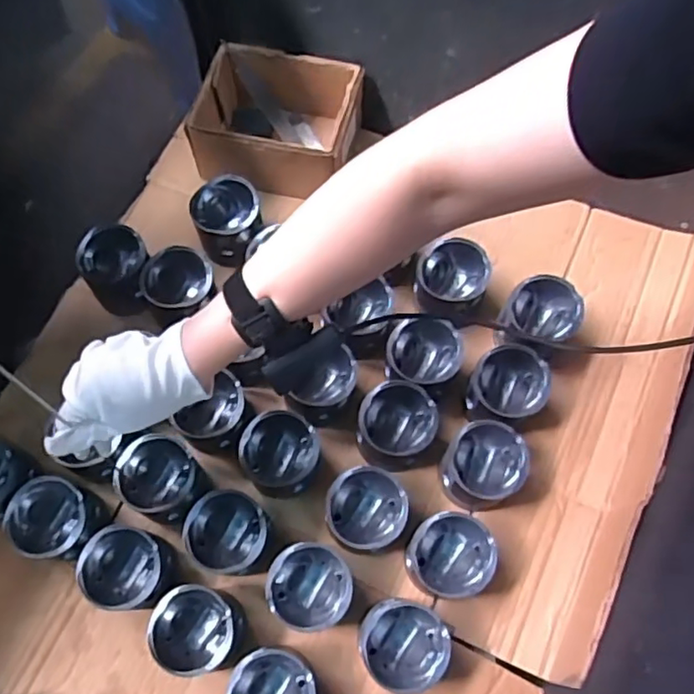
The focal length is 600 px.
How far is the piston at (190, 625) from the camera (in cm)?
63.3
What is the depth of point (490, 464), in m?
0.633
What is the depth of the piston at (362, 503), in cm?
65.9
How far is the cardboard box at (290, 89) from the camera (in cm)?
81.7
